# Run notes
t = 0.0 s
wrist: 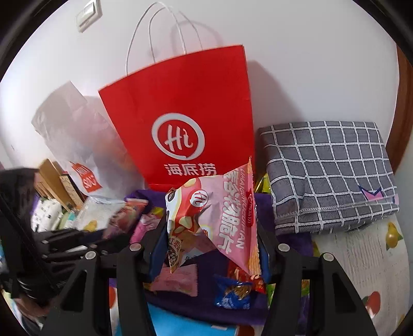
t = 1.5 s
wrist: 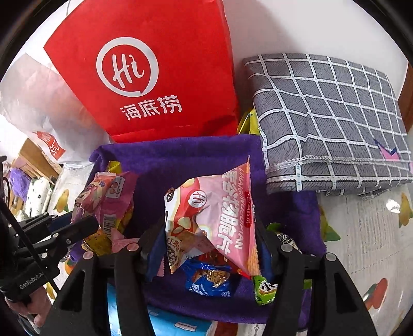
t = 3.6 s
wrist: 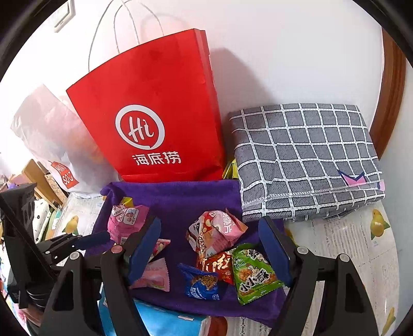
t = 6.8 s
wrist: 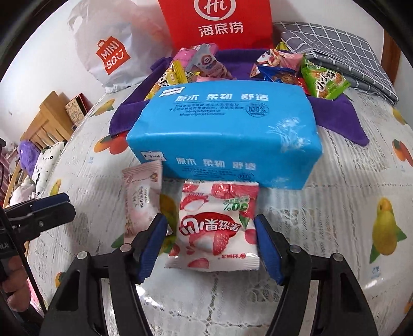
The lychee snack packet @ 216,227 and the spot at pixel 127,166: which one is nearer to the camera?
The lychee snack packet @ 216,227.
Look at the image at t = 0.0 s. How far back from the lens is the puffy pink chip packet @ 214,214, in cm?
9.1 centimeters.
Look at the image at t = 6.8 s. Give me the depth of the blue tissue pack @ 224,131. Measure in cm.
9.8 centimeters.
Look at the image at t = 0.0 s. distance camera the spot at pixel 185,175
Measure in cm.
28.8 centimeters.
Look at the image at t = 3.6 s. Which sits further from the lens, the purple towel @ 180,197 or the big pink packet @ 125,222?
The purple towel.
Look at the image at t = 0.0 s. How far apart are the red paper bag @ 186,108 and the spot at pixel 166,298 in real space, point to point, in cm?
27.7 centimeters.
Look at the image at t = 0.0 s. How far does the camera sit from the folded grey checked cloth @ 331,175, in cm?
23.1 centimeters.
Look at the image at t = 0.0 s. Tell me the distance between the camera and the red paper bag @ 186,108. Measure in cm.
19.4 centimeters.
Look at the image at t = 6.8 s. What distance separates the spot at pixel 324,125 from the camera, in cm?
15.4 centimeters.
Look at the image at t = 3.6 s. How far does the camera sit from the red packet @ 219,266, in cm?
18.9 centimeters.
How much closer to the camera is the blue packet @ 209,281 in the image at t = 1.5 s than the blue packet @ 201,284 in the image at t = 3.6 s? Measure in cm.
4.5 centimeters.
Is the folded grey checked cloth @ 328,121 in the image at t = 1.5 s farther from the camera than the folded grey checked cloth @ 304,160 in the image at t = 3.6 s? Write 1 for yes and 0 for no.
0
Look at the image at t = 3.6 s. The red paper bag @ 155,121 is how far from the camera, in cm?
20.4 centimeters.
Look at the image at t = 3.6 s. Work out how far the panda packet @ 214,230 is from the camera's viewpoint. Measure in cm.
20.3 centimeters.
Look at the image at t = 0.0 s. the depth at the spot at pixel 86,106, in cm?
23.0 centimeters.
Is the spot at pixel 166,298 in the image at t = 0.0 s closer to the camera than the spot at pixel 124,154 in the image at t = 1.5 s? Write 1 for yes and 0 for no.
1
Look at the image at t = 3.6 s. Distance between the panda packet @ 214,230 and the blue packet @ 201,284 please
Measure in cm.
7.7 centimeters.
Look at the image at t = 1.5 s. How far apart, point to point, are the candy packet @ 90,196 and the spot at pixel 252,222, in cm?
15.1 centimeters.
